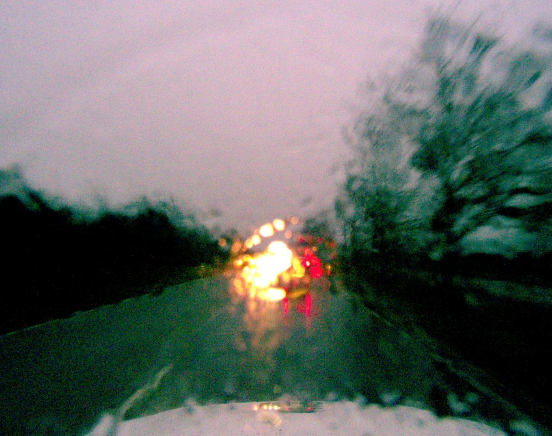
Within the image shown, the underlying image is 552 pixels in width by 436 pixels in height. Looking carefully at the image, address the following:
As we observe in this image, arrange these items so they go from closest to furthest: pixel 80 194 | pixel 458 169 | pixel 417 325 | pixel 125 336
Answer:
1. pixel 125 336
2. pixel 417 325
3. pixel 458 169
4. pixel 80 194

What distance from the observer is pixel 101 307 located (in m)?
11.6

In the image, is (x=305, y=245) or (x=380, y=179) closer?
(x=380, y=179)

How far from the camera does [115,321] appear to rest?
9.11 meters

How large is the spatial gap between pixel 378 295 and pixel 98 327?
928cm

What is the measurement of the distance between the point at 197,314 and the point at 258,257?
40544 mm

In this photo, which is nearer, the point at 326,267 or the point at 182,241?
the point at 326,267

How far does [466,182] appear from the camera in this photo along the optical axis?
12654 mm

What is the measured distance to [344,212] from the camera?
40.1 metres

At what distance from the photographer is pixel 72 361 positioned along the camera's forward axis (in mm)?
5706

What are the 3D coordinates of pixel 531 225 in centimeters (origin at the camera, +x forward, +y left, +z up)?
(1042, -686, -22)

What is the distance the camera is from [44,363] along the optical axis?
559 cm

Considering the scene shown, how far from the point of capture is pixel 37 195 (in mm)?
16842

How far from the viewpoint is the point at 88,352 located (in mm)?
6222

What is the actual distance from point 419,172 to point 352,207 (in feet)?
76.9

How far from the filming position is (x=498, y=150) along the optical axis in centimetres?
1087

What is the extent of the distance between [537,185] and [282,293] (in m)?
11.5

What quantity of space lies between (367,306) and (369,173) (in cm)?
1907

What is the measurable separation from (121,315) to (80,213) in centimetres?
1257

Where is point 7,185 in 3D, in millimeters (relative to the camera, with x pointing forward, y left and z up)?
(15348, 10160, 1183)

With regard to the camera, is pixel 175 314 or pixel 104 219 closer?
pixel 175 314

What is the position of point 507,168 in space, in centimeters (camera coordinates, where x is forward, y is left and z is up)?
(1201, -707, 149)

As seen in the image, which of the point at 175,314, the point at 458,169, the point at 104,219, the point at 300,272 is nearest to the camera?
the point at 175,314
